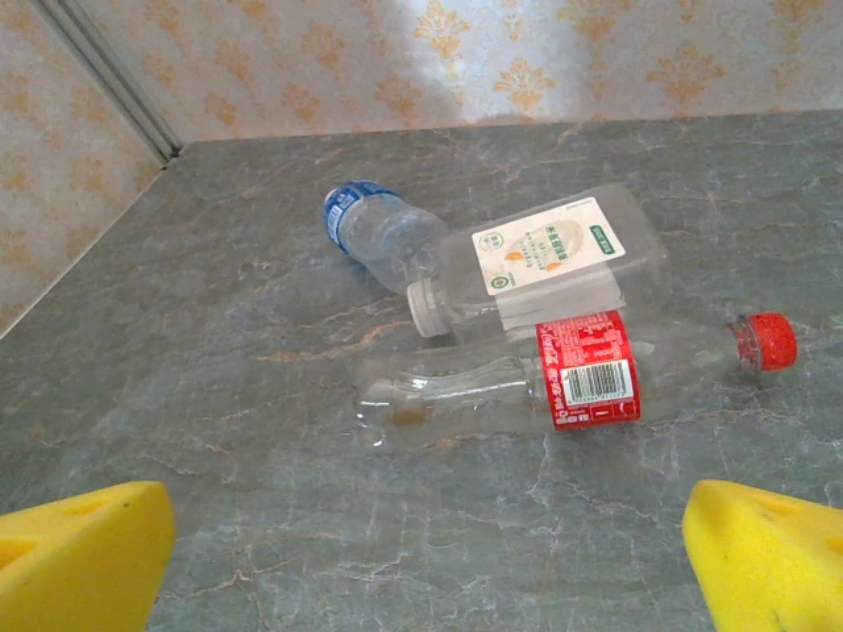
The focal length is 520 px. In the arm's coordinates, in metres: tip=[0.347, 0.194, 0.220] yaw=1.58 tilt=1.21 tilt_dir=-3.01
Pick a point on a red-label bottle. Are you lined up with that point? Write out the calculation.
Red-label bottle: at (580, 375)
Going straight down, the gripper lands: below the image
Offset right in the image ≈ 0.036 m
Offset up in the image ≈ 0.115 m
Image right, in the arm's axes = (cos(yaw), sin(yaw)) = (cos(1.58), sin(1.58)) = (-0.009, 1.000)
Image up, in the arm's axes = (-sin(yaw), cos(yaw)) = (-1.000, -0.009)
Move = offset right · image right + offset up · image up = 0.036 · (-0.009, 1.000) + 0.115 · (-1.000, -0.009) = (-0.115, 0.035) m
New position = tip + move = (0.347, 0.194) + (-0.115, 0.035) = (0.232, 0.229) m
Distance to move = √((-0.115)² + 0.035²) = 0.120 m
Lined up (within 0.02 m)? 0.120 ≥ 0.02, so no
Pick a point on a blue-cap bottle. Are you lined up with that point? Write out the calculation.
Blue-cap bottle: at (376, 237)
Going straight down, the gripper lands: below the image
Offset right in the image ≈ -0.079 m
Offset up in the image ≈ 0.248 m
Image right, in the arm's axes = (cos(yaw), sin(yaw)) = (cos(1.58), sin(1.58)) = (-0.009, 1.000)
Image up, in the arm's axes = (-sin(yaw), cos(yaw)) = (-1.000, -0.009)
Move = offset right · image right + offset up · image up = -0.079 · (-0.009, 1.000) + 0.248 · (-1.000, -0.009) = (-0.247, -0.081) m
New position = tip + move = (0.347, 0.194) + (-0.247, -0.081) = (0.100, 0.113) m
Distance to move = √((-0.247)² + (-0.081)²) = 0.260 m
Lined up (within 0.02 m)? 0.260 ≥ 0.02, so no
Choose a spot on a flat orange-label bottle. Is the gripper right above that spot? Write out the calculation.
Flat orange-label bottle: at (547, 257)
Going straight down, the gripper lands: below the image
Offset right in the image ≈ 0.034 m
Offset up in the image ≈ 0.209 m
Image right, in the arm's axes = (cos(yaw), sin(yaw)) = (cos(1.58), sin(1.58)) = (-0.009, 1.000)
Image up, in the arm's axes = (-sin(yaw), cos(yaw)) = (-1.000, -0.009)
Move = offset right · image right + offset up · image up = 0.034 · (-0.009, 1.000) + 0.209 · (-1.000, -0.009) = (-0.209, 0.032) m
New position = tip + move = (0.347, 0.194) + (-0.209, 0.032) = (0.138, 0.226) m
Distance to move = √((-0.209)² + 0.032²) = 0.211 m
Lined up (within 0.02 m)? 0.211 ≥ 0.02, so no
